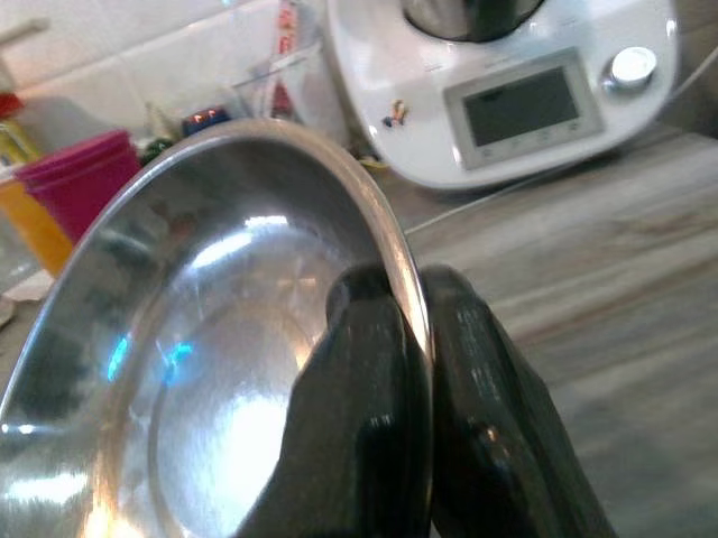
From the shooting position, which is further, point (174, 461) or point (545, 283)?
point (545, 283)

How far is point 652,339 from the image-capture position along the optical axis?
0.209 metres

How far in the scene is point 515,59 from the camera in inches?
14.85

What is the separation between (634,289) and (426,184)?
0.186 meters

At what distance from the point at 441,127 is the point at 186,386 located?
301 millimetres

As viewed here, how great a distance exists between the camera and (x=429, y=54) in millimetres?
401

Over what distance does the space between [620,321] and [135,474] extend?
223 mm

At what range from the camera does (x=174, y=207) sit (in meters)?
0.164

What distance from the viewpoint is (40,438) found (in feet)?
0.534

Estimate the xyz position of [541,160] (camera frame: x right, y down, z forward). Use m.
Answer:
(0.142, -0.082, 0.357)

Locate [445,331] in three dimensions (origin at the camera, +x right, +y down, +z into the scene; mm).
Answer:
(14, 11, 73)

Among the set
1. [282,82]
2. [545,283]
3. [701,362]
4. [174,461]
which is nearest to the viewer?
[174,461]

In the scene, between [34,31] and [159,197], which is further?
[34,31]

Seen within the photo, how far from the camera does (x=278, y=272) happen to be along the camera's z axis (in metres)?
0.155

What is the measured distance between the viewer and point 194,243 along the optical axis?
174 mm

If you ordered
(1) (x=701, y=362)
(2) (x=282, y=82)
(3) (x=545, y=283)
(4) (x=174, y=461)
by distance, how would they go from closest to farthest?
(4) (x=174, y=461), (1) (x=701, y=362), (3) (x=545, y=283), (2) (x=282, y=82)

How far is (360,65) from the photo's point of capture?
0.417m

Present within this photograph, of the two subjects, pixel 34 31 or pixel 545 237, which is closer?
pixel 545 237

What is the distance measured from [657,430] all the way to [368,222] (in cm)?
15.3

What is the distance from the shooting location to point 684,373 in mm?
188

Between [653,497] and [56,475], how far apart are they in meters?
0.206

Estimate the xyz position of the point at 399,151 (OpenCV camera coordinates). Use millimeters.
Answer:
(34, -97, 389)
